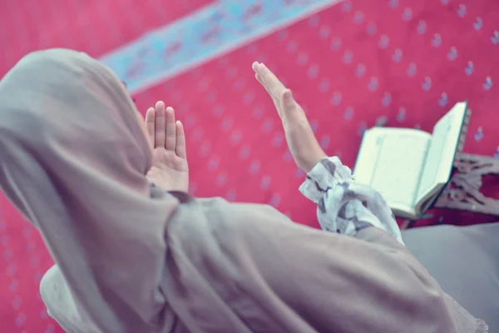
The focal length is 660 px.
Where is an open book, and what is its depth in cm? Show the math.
Location: (412, 161)
Opposite edges: (373, 187), (468, 122)
Size in the image = √((468 - 373)² + (187 - 122)²) = 115 px
Real size ≈ 24.5 cm
Distance from the camera = focal length × real size / size in the image = 660 × 24.5 / 115 = 140.6 cm
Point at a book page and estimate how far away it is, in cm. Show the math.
Location: (442, 151)
Opposite edges: (423, 200), (460, 102)
Size in the image = √((460 - 423)² + (200 - 102)²) = 105 px
Real size ≈ 21.0 cm
Distance from the camera = focal length × real size / size in the image = 660 × 21.0 / 105 = 132.0 cm
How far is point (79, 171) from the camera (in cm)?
76.6
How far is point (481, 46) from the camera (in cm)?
162.0
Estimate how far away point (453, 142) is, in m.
1.31
